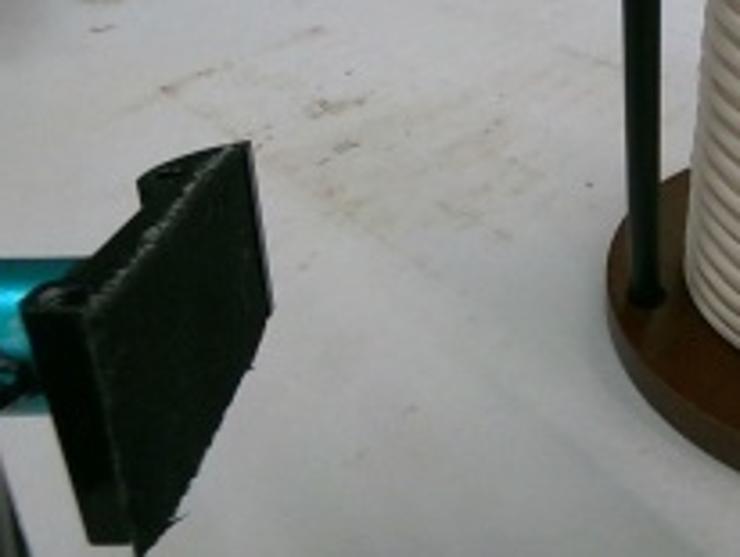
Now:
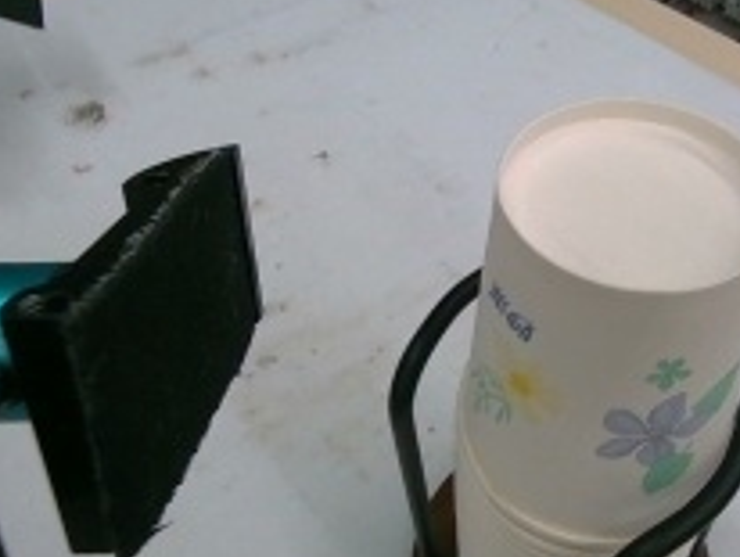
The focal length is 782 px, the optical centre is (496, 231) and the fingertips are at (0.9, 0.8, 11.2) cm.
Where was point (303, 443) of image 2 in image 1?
[409, 213]
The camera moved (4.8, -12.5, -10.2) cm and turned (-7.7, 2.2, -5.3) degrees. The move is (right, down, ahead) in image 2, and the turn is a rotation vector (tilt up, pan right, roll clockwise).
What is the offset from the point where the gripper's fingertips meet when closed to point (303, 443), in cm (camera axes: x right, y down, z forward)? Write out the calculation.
In image 1: (409, 213)
Lens distortion: small
Without the rotation = (409, 213) rotated by (7.7, -2.2, 5.3) degrees = (384, 97)
Parallax in y = 97 - 443 = -346 px
Pixels from centre = 97 - 231 = -134 px
Depth = (focal length * move down - pixels from centre * move ahead) / parallax = (782 * (-12.5) - (-134) * (-10.2)) / (-346) = (-9775 - 1366.8) / (-346) = -11141.8 / (-346) = 32.2 cm
Right of the camera = (x - centre x) * depth / focal length = (303 - 496) * 32.2 / 782 = -7.9 cm
Down from the camera = (y - centre y) * depth / focal length = (443 - 231) * 32.2 / 782 = 8.7 cm
Offset = (right, down, depth) - fingertips = (-7.9, 8.7, 32.2) - (0.9, 0.8, 11.2) = (-8.8, 7.9, 21.0) cm
Would the fingertips close on that exact spot? no
